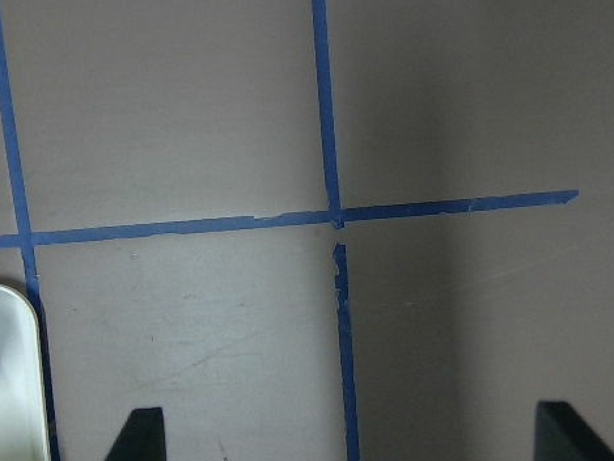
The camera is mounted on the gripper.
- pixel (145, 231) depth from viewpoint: 47 cm
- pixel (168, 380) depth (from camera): 49 cm
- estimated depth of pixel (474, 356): 49 cm
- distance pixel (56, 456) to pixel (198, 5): 38 cm
